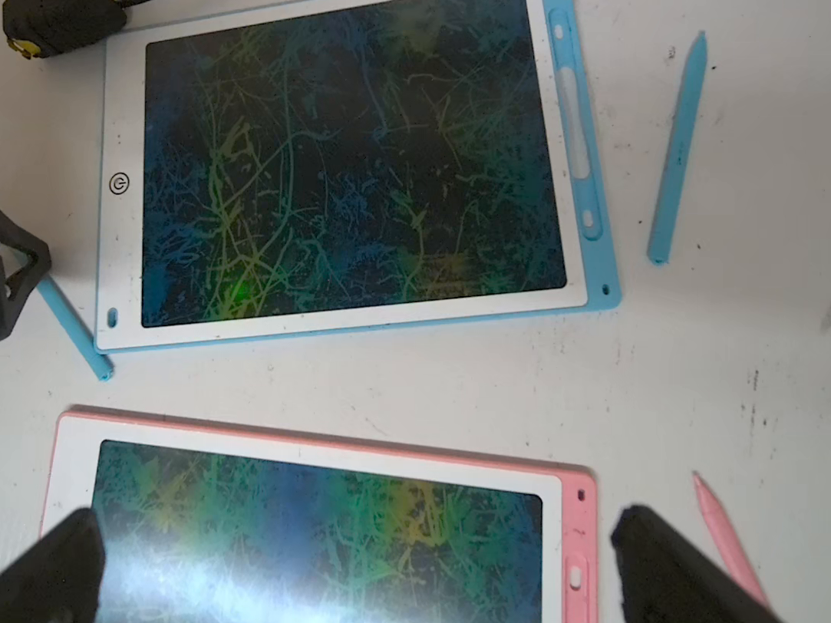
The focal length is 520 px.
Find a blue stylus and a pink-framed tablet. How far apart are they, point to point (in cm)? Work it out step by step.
Blue stylus: pixel (676, 163), depth: about 26.1 cm
Pink-framed tablet: pixel (328, 575), depth: about 25.0 cm
Gap across the image: about 25.7 cm
Depth gap = 26.1 - 25.0 = 1.1 cm
Distance = sqrt(gap across the image^2 + depth gap^2) = sqrt(25.7^2 + 1.1^2) = 25.7 cm
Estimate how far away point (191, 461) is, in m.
0.270
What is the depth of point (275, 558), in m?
0.255
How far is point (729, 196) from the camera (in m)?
0.256
